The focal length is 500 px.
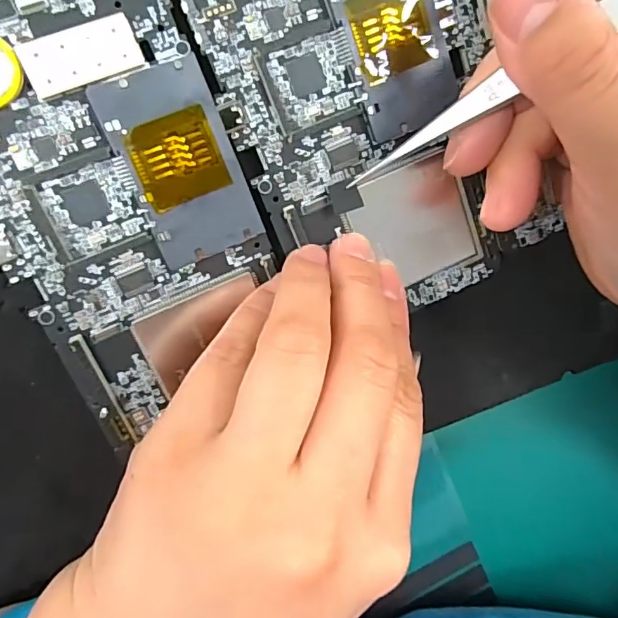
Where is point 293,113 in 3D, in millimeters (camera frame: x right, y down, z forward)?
(-5, -62, 153)

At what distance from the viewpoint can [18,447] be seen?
173 millimetres

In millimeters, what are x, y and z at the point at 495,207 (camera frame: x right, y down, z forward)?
(54, -30, 143)

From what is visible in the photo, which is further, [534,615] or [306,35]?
[534,615]

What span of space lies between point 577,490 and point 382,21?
23.7 cm

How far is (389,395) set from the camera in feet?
0.437

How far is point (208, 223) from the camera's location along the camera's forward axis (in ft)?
0.506

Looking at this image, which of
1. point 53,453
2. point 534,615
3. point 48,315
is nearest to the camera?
point 48,315

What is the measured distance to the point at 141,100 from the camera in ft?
0.454

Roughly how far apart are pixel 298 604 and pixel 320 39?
151 millimetres

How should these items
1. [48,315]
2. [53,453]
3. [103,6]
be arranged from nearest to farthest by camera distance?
[103,6] → [48,315] → [53,453]

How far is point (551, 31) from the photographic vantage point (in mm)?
108

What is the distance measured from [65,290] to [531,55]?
14.3 cm

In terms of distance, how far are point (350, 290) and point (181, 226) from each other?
0.181 ft

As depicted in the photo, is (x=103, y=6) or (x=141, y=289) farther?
(x=141, y=289)

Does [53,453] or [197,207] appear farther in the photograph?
[53,453]

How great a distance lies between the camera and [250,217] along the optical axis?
0.521ft

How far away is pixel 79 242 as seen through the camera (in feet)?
0.492

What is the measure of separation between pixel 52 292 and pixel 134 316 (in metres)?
0.024

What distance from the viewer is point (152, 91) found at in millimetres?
138

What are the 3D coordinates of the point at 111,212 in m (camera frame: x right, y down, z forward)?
(-0.059, -0.030, 0.150)

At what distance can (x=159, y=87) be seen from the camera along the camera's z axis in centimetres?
13.9

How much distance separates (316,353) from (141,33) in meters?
0.102
